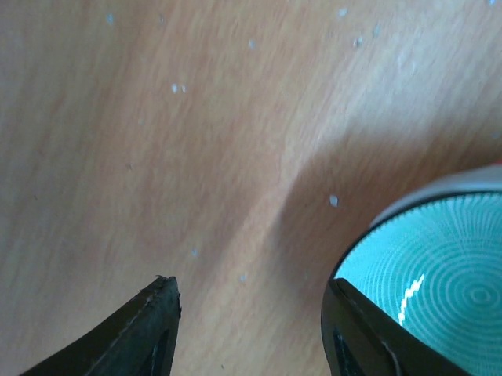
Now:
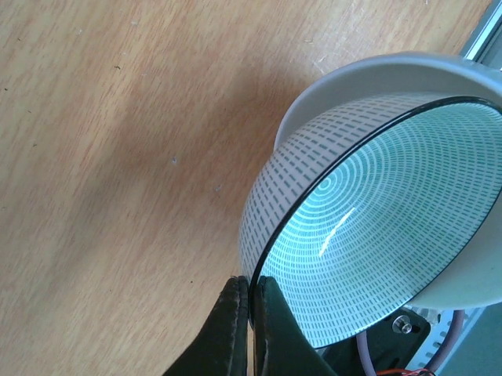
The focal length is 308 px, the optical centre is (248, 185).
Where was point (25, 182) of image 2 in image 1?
[60, 275]
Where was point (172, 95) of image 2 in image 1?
[186, 188]
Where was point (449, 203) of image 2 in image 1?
out of view
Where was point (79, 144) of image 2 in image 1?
[102, 241]
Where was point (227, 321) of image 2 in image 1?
on the gripper
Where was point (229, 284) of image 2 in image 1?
on the gripper
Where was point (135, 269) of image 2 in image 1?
hidden
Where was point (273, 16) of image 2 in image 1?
[293, 90]
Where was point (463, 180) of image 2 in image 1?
out of view
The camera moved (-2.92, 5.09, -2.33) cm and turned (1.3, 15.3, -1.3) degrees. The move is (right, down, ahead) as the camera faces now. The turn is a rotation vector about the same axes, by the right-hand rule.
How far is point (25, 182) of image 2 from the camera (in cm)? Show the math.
In image 1: (60, 275)
Lens distortion: small
Without the rotation = (60, 275) rotated by (-1.3, -15.3, 1.3) degrees = (-84, 300)
Shift in y = 300 - 182 = 118 px
Pixels from centre = 300 - 185 = 115 px
Depth = (focal length * move down - pixels from centre * move ahead) / shift = (308 * 5.09 - 115 * (-2.33)) / 118 = (1567.72 - (-267.95)) / 118 = 1835.67 / 118 = 15.6 cm
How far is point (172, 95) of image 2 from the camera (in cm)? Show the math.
In image 1: (186, 188)
Lens distortion: small
Without the rotation = (186, 188) rotated by (-1.3, -15.3, 1.3) degrees = (93, 193)
Shift in y = 193 - 95 = 98 px
Pixels from centre = 193 - 185 = 8 px
Depth = (focal length * move down - pixels from centre * move ahead) / shift = (308 * 5.09 - 8 * (-2.33)) / 98 = (1567.72 - (-18.64)) / 98 = 1586.36 / 98 = 16.2 cm
